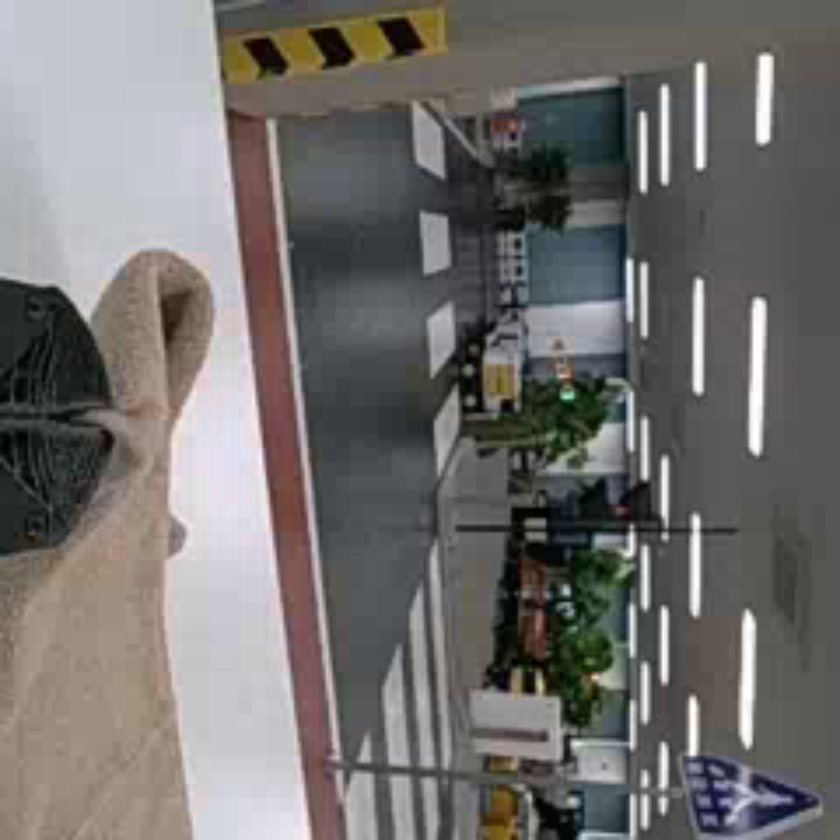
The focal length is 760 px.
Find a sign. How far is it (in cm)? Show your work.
Position in the image: (747, 806)
Edges: (687, 798), (817, 798)
Size in the image = 817 - 687 = 130 px
Physical size ≈ 48.4 cm
Distance from the camera = focal length · physical size / size in the image = 760 · 48.4 / 130 = 283.0 cm
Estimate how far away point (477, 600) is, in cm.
915.4
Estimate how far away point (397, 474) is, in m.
5.285
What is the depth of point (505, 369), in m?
8.781
